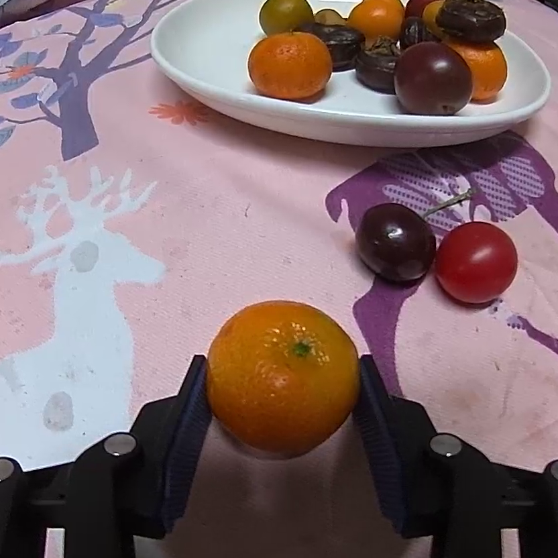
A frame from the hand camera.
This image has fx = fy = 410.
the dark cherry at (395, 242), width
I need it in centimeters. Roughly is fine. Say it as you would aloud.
Three centimetres
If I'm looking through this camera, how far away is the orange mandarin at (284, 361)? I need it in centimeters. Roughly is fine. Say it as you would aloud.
Ten centimetres
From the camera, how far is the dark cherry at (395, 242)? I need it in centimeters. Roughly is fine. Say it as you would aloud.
Thirteen centimetres
